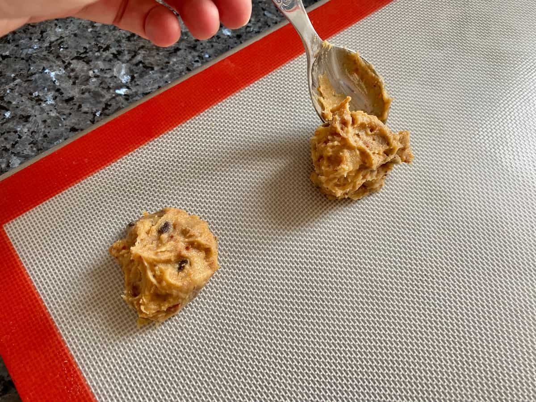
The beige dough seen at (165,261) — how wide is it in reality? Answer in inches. Around 2 inches
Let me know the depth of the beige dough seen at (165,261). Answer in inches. Around 10 inches
